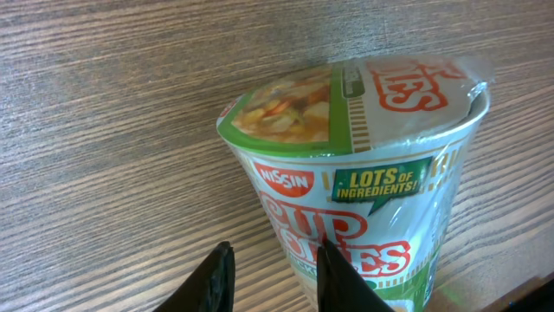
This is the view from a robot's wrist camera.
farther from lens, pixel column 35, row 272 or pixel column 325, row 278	pixel column 35, row 272
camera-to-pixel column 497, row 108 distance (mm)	212
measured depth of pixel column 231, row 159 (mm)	151
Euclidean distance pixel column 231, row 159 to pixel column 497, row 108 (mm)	205
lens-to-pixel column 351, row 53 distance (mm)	159
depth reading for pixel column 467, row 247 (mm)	243
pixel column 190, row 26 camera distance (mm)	128
